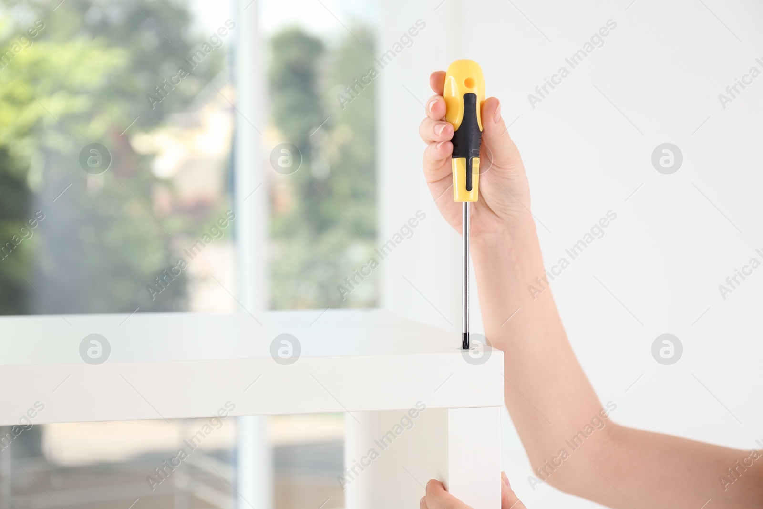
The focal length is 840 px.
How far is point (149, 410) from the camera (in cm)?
60.7
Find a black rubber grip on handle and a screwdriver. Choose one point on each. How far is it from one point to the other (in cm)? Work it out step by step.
Black rubber grip on handle: at (468, 136), depth: about 70.5 cm
Screwdriver: at (465, 153), depth: about 70.0 cm
Gap in the image plane: about 1.5 cm
Depth gap = 70.5 - 70.0 = 0.5 cm
Distance = sqrt(gap in the image plane^2 + depth gap^2) = sqrt(1.5^2 + 0.5^2) = 1.6 cm
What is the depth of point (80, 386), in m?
0.603
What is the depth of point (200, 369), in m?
0.609
